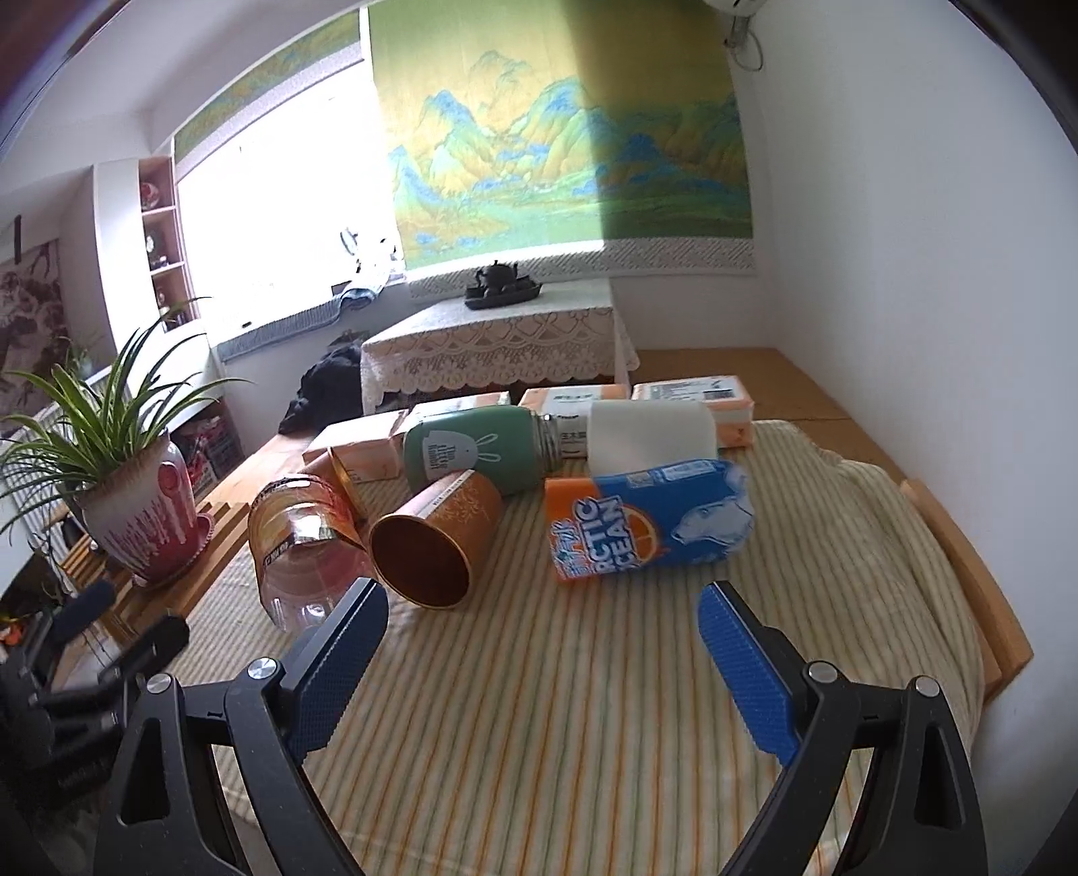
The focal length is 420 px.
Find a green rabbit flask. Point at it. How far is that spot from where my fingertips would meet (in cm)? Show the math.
Where the fingertips would meet: at (544, 580), depth ≈ 12.9 cm
Green rabbit flask: at (506, 442), depth ≈ 31.6 cm
Ahead = object depth - fingertip depth = 31.6 - 12.9 = 18.7 cm
Right of the fingertips ≈ -2.7 cm
Down from the fingertips ≈ -5.5 cm
Straight-line distance = sqrt(ahead^2 + right^2 + down^2) = sqrt(18.7^2 + (-2.7)^2 + (-5.5)^2) = 19.7 cm
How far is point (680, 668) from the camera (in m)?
0.196
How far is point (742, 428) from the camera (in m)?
0.341
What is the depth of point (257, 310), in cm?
198.8
